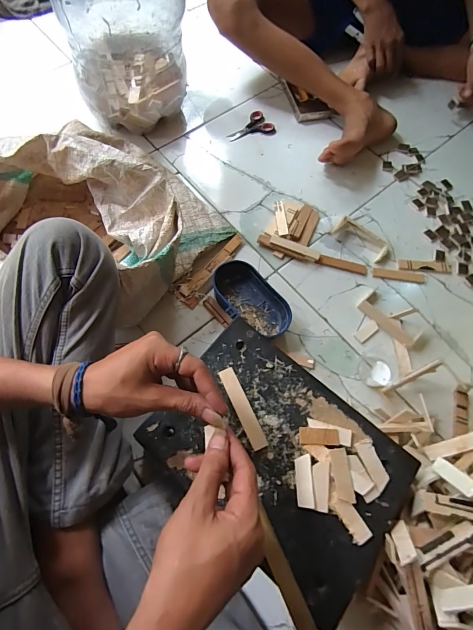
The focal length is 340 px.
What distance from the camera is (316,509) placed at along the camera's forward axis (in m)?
0.413

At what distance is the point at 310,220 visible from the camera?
2.284 ft

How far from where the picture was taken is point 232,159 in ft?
2.436

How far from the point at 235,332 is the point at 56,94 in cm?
85.0

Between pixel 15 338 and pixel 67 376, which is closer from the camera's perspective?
pixel 67 376

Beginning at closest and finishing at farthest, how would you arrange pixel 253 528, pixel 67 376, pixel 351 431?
pixel 253 528
pixel 67 376
pixel 351 431

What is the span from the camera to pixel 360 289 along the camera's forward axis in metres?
0.661

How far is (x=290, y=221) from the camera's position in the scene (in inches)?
27.23

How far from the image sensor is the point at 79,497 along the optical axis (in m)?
0.414

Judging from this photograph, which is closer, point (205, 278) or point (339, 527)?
point (339, 527)

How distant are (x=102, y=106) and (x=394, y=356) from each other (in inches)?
29.63

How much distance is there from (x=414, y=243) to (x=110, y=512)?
69.7 centimetres

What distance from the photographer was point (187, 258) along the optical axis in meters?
0.623

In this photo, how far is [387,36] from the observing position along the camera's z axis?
753mm

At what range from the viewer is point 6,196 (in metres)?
0.602

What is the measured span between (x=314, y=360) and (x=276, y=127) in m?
0.550

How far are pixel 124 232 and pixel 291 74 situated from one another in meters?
0.558

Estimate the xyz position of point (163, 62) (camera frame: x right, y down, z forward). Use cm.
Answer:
(-14.7, -51.7, 62.6)

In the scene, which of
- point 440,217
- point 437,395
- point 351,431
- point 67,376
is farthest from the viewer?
point 440,217

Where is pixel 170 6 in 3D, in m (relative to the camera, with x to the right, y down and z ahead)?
(-0.116, -0.547, 0.533)

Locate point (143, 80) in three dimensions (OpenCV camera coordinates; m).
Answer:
(-0.179, -0.456, 0.594)

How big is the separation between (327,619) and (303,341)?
1.134ft

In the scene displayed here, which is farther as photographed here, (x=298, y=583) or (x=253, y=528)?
(x=298, y=583)
